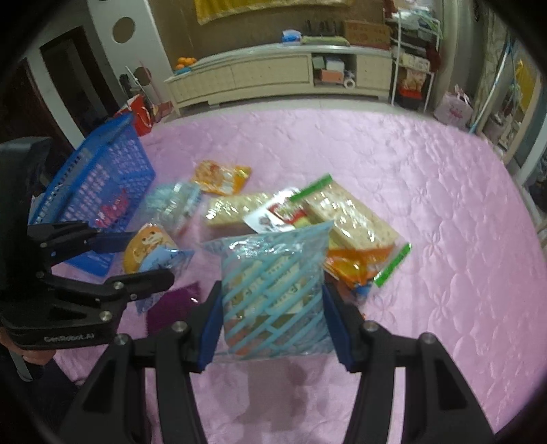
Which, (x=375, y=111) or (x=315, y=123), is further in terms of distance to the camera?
(x=375, y=111)

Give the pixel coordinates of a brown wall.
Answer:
[259,30]

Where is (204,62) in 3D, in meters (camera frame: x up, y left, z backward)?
(1.227, 0.504, -1.087)

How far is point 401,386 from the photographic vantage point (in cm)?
12.8

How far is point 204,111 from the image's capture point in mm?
1427

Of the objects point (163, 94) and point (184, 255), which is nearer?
point (184, 255)

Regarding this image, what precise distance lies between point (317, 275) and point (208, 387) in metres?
0.16

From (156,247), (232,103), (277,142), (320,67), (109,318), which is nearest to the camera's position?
(109,318)

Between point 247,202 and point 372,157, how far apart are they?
0.20 meters

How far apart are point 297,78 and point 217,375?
1.61m

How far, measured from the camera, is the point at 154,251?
138mm

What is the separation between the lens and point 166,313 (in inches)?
7.50

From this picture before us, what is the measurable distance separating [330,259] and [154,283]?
0.15m

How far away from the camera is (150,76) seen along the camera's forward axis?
134.8cm

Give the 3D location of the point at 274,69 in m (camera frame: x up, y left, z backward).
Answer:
(1.131, -0.002, -1.134)

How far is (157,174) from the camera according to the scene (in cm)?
34.0

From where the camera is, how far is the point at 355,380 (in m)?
0.14

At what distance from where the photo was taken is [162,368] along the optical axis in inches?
1.92
